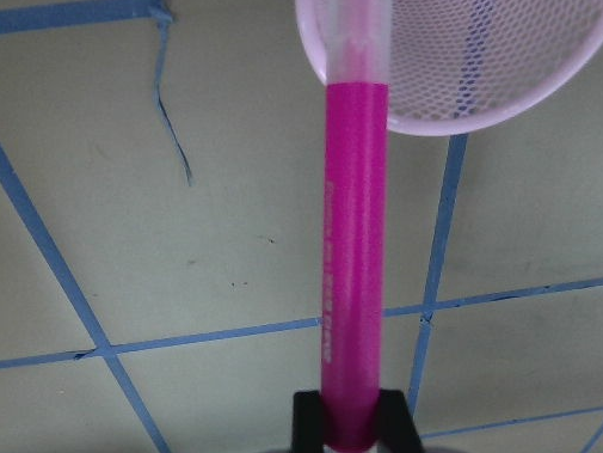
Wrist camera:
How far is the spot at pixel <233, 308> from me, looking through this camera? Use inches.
15.3

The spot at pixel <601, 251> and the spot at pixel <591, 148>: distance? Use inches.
4.2

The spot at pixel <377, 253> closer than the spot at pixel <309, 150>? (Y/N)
Y

